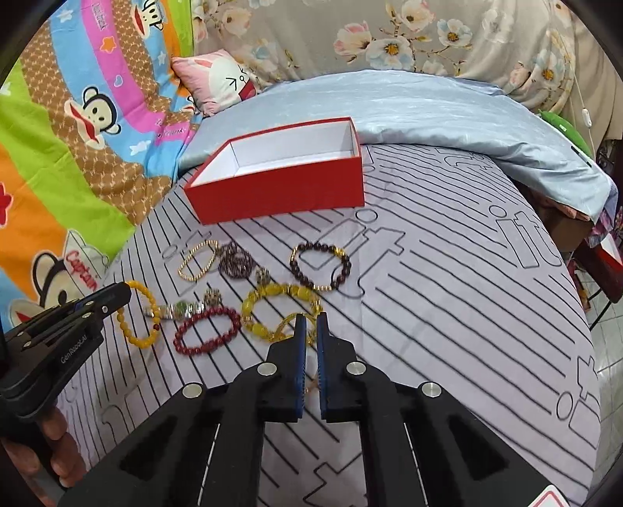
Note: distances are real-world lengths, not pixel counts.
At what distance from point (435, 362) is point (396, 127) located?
39.3 centimetres

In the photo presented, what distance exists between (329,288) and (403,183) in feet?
0.63

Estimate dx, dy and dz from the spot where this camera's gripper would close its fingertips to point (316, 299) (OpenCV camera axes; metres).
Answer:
(0.002, -0.004, 0.078)

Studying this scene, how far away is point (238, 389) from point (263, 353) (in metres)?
0.13

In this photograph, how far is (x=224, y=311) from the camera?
0.712 feet

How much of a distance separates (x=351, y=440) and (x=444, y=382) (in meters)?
0.08

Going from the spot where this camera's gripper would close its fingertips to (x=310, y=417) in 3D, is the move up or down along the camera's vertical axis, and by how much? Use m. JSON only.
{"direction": "down", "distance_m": 0.073}

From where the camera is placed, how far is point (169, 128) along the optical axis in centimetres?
57.5

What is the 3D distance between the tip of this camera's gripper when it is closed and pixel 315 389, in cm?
6.5

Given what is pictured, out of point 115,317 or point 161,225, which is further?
point 161,225

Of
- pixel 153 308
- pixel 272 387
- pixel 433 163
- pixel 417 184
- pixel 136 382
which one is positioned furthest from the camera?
pixel 433 163

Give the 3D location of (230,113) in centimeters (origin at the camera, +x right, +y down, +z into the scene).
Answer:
(-30.2, -54.4, 72.5)

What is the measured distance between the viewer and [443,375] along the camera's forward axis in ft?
0.47

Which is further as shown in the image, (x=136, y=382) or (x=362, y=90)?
(x=362, y=90)

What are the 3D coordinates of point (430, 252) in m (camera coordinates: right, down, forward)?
(0.116, -0.010, 0.221)

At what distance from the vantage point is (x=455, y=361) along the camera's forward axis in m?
0.15

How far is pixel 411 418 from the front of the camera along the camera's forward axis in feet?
0.20

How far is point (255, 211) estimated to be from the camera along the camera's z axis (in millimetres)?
300

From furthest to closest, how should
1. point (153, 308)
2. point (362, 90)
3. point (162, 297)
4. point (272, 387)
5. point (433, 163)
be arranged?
point (362, 90) → point (433, 163) → point (162, 297) → point (153, 308) → point (272, 387)

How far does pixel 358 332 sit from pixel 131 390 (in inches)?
9.29

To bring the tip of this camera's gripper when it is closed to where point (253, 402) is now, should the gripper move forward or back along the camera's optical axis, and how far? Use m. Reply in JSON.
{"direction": "back", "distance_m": 0.068}

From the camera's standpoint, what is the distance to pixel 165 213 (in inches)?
14.93

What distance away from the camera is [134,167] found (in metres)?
0.43

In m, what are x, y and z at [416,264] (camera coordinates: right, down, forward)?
(0.098, 0.002, 0.215)

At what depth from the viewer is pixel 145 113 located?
1.704ft

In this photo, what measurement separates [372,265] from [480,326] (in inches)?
4.54

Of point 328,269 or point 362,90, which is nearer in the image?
point 328,269
